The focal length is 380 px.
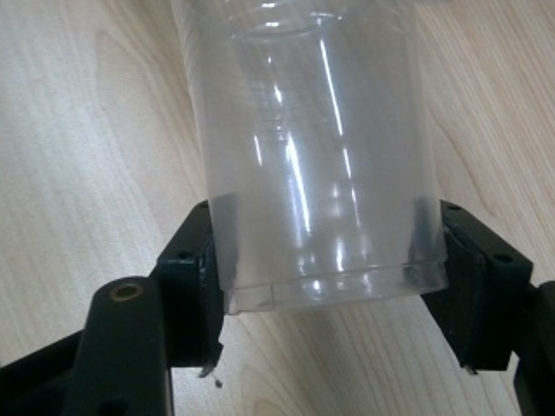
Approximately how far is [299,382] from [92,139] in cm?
13.7

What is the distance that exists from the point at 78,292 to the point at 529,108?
0.22m

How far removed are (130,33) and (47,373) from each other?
152 mm

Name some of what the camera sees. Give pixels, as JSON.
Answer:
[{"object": "clear plastic cup", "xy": [323, 156]}]

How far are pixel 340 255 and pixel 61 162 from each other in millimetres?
140

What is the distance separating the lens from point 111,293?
0.219ft

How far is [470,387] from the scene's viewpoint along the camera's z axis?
6.43 inches

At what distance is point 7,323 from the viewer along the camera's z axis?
15.6 centimetres

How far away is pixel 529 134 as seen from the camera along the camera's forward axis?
175 millimetres

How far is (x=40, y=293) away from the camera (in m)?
0.16

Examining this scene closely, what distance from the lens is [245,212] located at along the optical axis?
0.08m

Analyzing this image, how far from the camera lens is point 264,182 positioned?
7.8 centimetres

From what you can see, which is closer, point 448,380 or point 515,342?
point 515,342

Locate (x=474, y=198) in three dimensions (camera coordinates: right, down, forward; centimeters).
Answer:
(9.1, -0.4, 17.1)

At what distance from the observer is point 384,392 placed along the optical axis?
0.16m

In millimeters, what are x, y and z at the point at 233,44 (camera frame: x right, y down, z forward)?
(-9, -34, 79)

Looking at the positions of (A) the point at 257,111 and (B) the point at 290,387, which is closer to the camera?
(A) the point at 257,111
